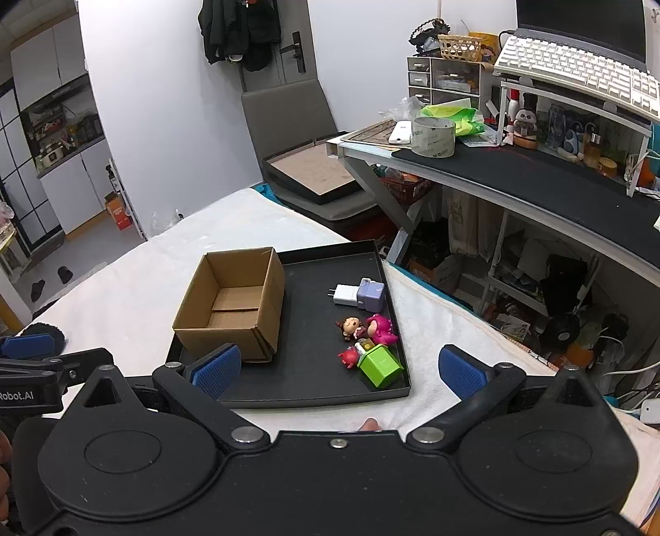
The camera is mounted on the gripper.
The surface at column 412, row 29 or the surface at column 278, row 149: which one is nearer the camera? surface at column 412, row 29
camera to the surface at column 405, row 356 distance pls
(Unit: cm) Just the number. 46.2
Ranking the surface at column 547, row 155 and the surface at column 77, row 213 by distance from the camera, which comes out farther? surface at column 77, row 213
